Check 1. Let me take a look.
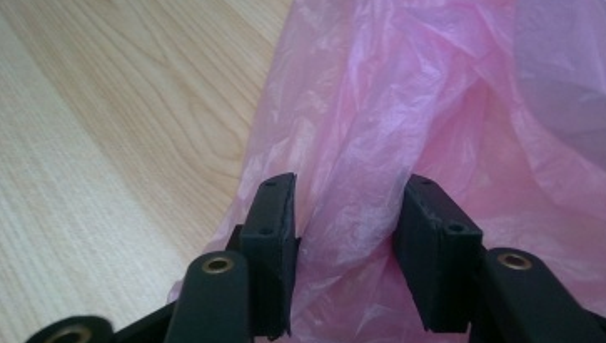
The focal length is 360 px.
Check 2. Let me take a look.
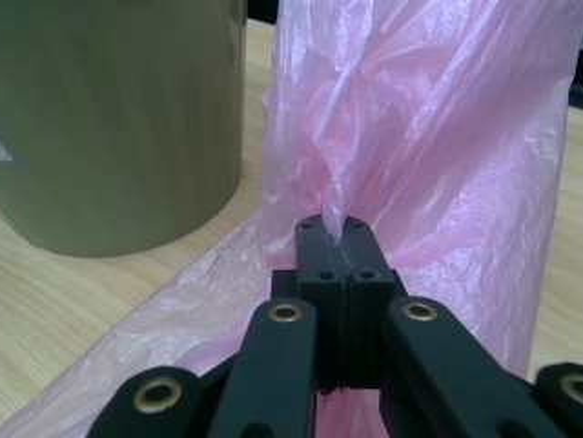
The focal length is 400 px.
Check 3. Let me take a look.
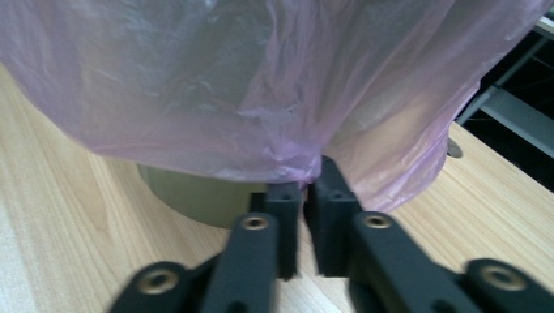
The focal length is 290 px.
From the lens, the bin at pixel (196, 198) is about 0.179 metres away.
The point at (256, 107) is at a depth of 0.086 metres.
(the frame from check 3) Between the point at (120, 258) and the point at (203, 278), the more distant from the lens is the point at (120, 258).
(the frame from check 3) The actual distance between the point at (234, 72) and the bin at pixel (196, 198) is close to 0.117 metres.
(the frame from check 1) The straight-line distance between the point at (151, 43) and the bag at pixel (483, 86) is 0.129 metres.
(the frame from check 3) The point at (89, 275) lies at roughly 0.155 metres from the camera.
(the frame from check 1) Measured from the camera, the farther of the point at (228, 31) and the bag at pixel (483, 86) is the point at (228, 31).
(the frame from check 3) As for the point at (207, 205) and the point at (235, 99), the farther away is the point at (207, 205).
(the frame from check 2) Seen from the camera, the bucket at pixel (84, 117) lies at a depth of 0.168 metres.
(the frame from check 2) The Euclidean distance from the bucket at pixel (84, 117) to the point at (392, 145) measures 0.128 metres.
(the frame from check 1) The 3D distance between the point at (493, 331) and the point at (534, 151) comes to 0.063 metres.
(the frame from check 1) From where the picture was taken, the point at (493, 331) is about 0.061 metres away.
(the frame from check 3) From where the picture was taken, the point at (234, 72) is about 0.081 metres away.
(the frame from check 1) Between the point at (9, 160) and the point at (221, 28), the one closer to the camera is the point at (9, 160).
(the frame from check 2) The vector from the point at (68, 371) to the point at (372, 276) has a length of 0.172 metres.
